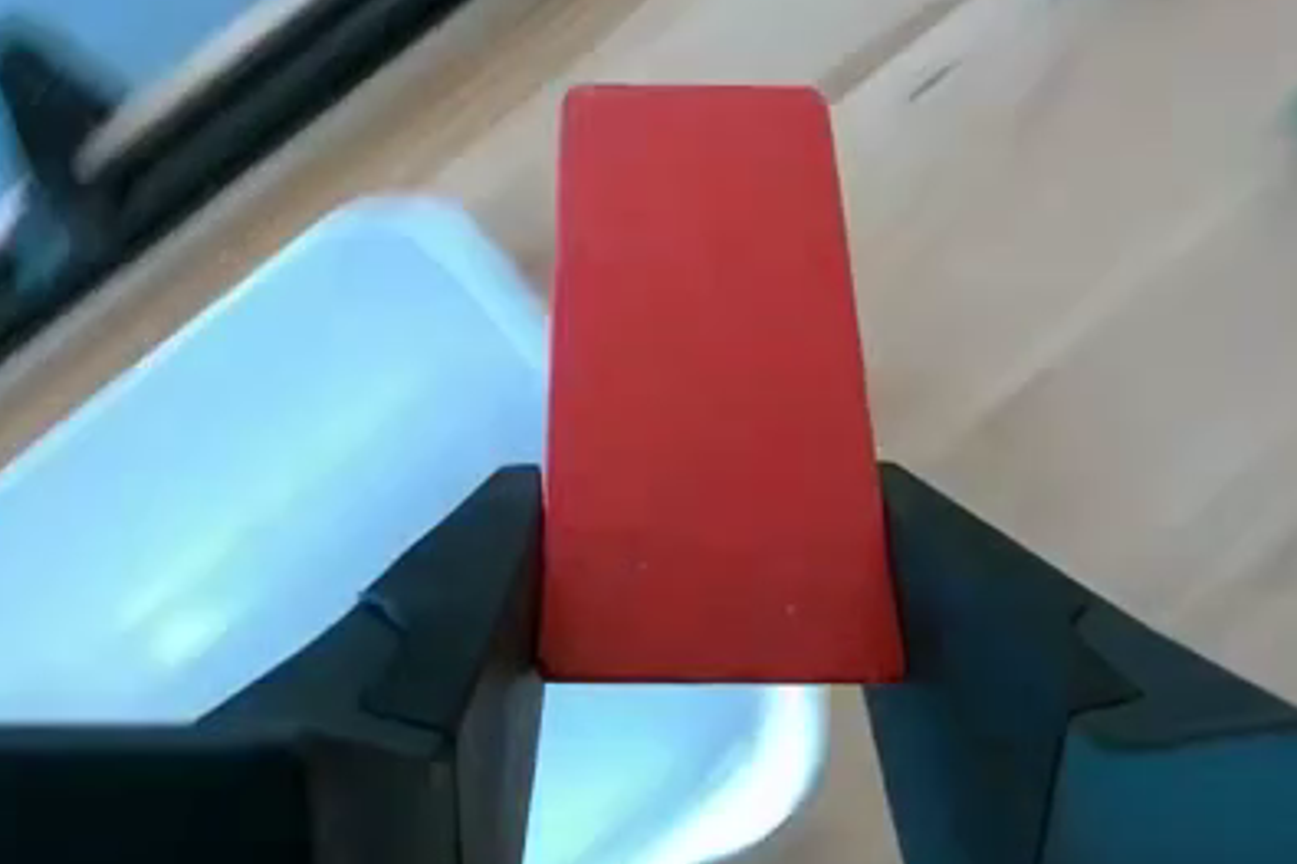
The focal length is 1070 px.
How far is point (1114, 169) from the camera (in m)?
0.28
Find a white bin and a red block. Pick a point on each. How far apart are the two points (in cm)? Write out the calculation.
White bin: at (254, 556), depth ≈ 27.9 cm
Red block: at (717, 379), depth ≈ 9.7 cm
Difference in the image plane ≈ 11.5 cm
Depth difference = 27.9 - 9.7 = 18.2 cm
Distance = √(difference in the image plane² + depth difference²) = √(11.5² + 18.2²) = 21.5 cm
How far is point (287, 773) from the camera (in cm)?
3.9
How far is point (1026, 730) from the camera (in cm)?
6.6
